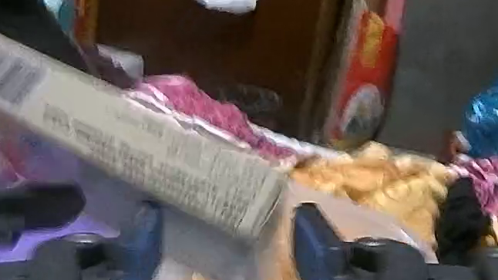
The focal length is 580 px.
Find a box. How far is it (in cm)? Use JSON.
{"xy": [219, 183], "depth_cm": 14.0}
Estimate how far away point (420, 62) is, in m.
2.562
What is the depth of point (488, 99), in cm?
141.1
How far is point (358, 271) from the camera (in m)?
0.100
